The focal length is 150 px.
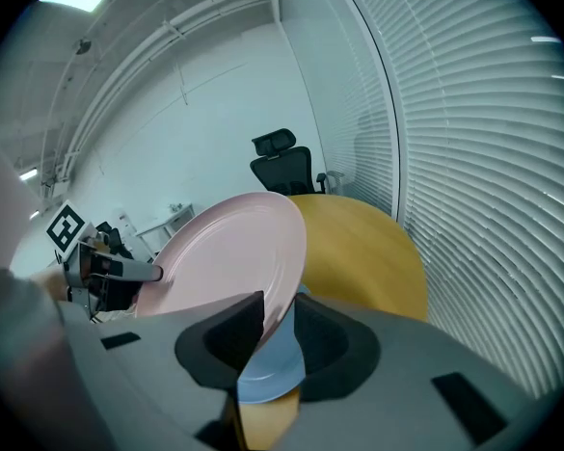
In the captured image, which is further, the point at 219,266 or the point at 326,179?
the point at 326,179

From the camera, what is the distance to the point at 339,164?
1.039 meters

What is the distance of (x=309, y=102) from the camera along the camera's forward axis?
118.0 cm

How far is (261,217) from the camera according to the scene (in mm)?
177

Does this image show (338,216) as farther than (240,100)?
No

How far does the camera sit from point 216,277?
0.518 feet

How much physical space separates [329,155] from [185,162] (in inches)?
72.69

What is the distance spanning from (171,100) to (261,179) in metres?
1.812

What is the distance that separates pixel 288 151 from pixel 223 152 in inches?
42.38

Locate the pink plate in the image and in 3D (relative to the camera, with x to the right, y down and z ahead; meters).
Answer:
(224, 251), at (-0.073, 0.033, 0.177)

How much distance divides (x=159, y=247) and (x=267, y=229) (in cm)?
311.8

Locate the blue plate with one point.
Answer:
[271,362]

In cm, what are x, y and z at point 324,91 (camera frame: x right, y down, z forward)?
(30.8, -94.6, 78.2)

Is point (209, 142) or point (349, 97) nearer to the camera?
point (349, 97)

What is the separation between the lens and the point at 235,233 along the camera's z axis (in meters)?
0.185

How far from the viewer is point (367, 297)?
254mm

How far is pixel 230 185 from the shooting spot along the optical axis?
6.087 ft

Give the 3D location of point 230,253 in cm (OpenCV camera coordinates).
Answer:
(-6.2, 3.5, 17.0)

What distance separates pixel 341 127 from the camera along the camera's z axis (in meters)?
0.778
